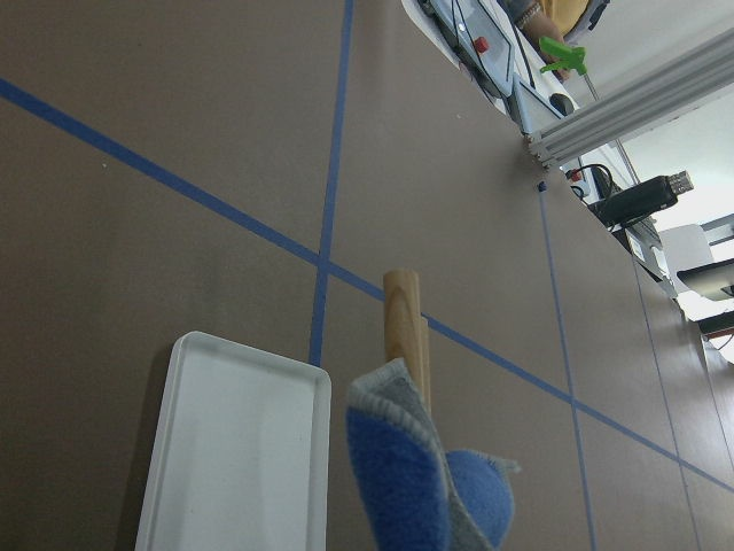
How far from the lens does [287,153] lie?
403 mm

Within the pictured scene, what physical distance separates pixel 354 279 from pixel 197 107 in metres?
0.164

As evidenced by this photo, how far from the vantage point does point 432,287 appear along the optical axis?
0.491 meters

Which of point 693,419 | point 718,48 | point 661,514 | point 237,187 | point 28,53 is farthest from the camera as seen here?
point 693,419

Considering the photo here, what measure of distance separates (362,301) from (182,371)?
6.48 inches

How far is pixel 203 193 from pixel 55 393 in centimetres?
14.6

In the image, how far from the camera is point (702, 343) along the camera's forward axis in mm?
1330

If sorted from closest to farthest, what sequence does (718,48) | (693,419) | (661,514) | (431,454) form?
(431,454), (718,48), (661,514), (693,419)

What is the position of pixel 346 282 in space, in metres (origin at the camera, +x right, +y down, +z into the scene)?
(-0.016, 0.003, 0.404)

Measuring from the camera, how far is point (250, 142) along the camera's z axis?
1.237ft

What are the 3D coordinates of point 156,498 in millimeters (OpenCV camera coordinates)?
(-98, 103, 248)

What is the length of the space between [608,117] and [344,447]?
2.039 feet

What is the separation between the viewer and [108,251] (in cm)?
27.4

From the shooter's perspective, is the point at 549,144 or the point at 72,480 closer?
the point at 72,480

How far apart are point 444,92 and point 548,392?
377 millimetres

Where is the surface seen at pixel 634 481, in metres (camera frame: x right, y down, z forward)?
(0.353, 0.268, 0.702)

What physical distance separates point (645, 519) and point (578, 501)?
0.639 feet

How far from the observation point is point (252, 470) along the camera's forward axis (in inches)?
11.47

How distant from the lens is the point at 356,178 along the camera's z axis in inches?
18.05

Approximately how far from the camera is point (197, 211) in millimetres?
324

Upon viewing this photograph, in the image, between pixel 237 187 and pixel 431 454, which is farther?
pixel 237 187

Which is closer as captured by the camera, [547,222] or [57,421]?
[57,421]

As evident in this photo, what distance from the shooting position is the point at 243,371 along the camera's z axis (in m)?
0.307
